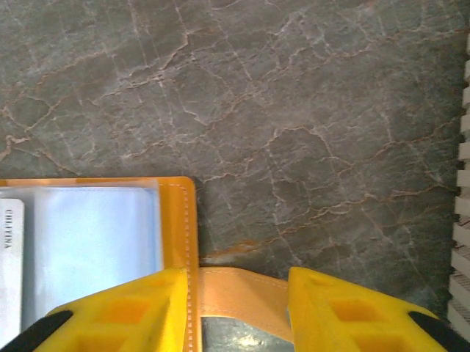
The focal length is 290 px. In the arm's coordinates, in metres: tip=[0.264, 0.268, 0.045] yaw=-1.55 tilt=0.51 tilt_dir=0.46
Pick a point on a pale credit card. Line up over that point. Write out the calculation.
Pale credit card: at (12, 208)
Going straight down, the gripper lands at: (254, 256)
Gap right in the picture ~ -0.106 m
Gap up in the picture ~ 0.020 m
Picture right, in the arm's axes = (cos(yaw), sin(yaw)) = (cos(-1.55), sin(-1.55)) = (0.021, -1.000)
Picture up, in the arm's axes = (-sin(yaw), cos(yaw)) = (1.000, 0.021)
Move = gap right * picture right + gap up * picture up = -0.106 * (0.021, -1.000) + 0.020 * (1.000, 0.021) = (0.018, 0.106) m
Target = tip + move = (0.264, 0.268) + (0.018, 0.106) = (0.282, 0.374) m
Length of the move = sqrt(0.018**2 + 0.106**2) = 0.108 m
Lined up to begin with (within 0.02 m)? 0.108 >= 0.02, so no
